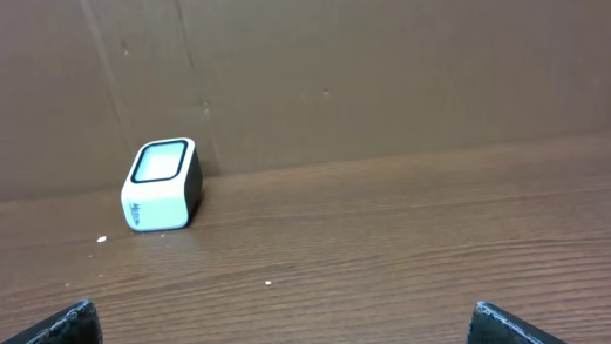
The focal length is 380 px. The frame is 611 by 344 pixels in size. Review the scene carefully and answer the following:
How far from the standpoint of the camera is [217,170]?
2.130 feet

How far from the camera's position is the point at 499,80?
57.8 centimetres

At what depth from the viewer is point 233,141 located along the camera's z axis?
2.055 ft

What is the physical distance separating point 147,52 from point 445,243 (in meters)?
0.50

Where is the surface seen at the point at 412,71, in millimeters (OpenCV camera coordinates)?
(156, -148, 575)

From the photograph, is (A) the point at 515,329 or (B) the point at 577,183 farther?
(B) the point at 577,183

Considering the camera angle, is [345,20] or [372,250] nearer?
[372,250]

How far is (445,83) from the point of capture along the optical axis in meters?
0.58

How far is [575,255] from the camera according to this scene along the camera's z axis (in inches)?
14.42

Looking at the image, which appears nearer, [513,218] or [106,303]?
[106,303]

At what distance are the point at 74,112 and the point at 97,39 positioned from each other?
133mm

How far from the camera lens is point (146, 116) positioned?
61.4 centimetres

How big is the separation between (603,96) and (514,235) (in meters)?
0.33

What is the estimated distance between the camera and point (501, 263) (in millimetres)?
369

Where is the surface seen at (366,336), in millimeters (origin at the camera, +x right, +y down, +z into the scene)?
(49, 134, 309)

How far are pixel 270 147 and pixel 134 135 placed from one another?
23.3 cm

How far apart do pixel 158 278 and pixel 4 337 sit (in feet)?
0.51

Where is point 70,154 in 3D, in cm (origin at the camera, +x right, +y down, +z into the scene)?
(-41.6, -3.1, 64.6)

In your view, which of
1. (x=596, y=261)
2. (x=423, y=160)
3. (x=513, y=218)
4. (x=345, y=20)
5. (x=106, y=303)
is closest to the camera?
(x=596, y=261)

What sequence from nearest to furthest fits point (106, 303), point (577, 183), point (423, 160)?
point (106, 303)
point (577, 183)
point (423, 160)

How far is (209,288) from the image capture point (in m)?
0.39

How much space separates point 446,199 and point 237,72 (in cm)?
35.0

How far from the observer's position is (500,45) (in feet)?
1.83
